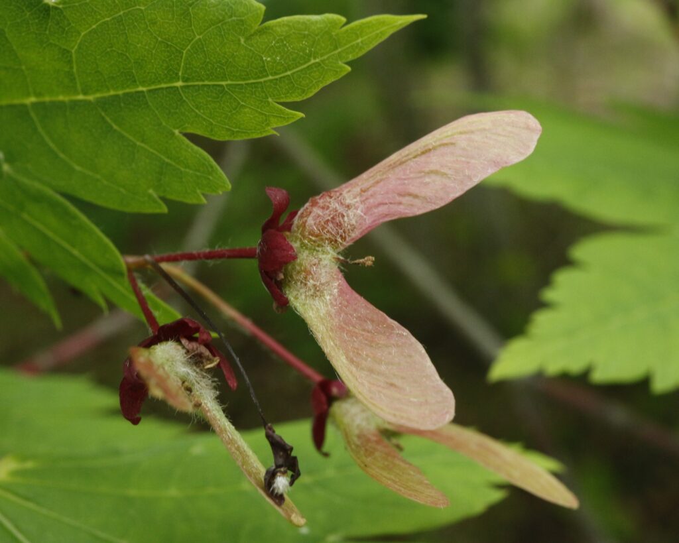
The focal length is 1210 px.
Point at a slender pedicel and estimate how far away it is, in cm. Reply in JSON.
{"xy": [212, 326], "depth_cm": 8.9}
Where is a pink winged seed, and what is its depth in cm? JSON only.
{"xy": [420, 176], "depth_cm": 8.3}
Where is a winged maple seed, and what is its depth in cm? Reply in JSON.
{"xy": [349, 220], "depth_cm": 8.4}
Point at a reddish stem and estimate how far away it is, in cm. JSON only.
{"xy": [246, 324], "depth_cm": 10.0}
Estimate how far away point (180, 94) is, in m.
0.088
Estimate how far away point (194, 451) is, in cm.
11.5
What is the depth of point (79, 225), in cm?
9.6
